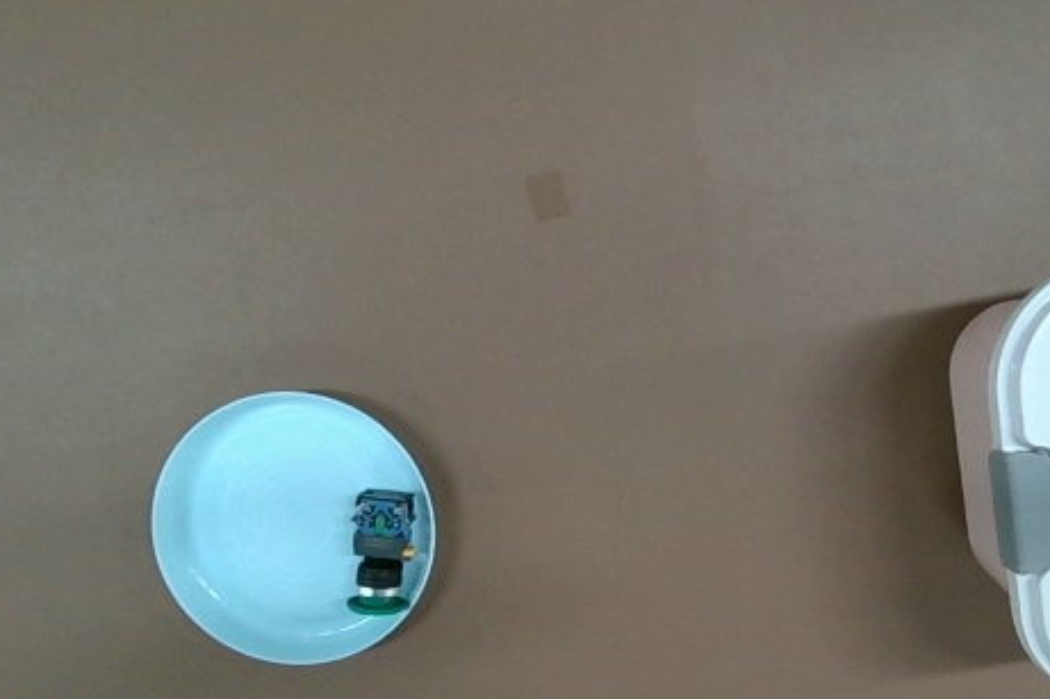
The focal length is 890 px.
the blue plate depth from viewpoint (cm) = 58.8
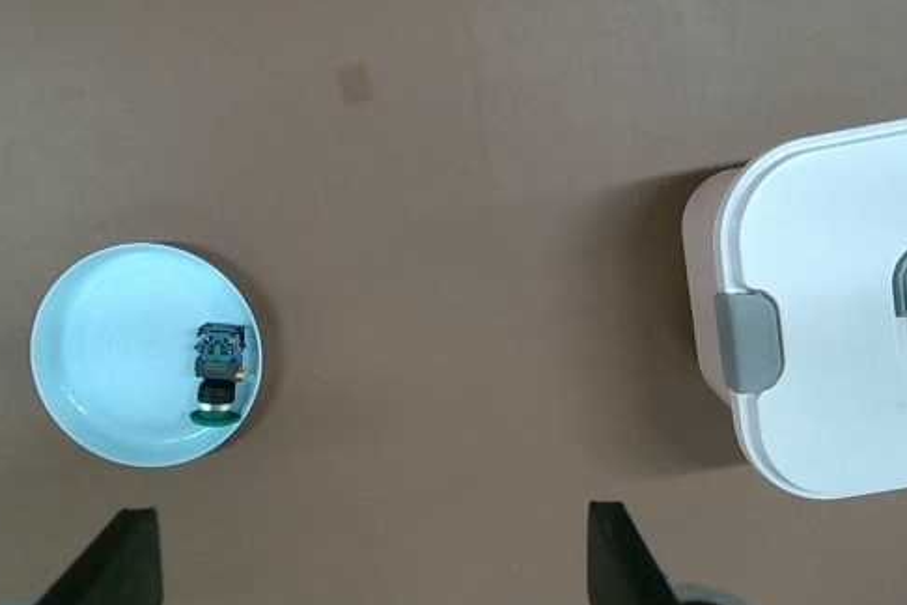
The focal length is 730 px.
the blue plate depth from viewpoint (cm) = 59.0
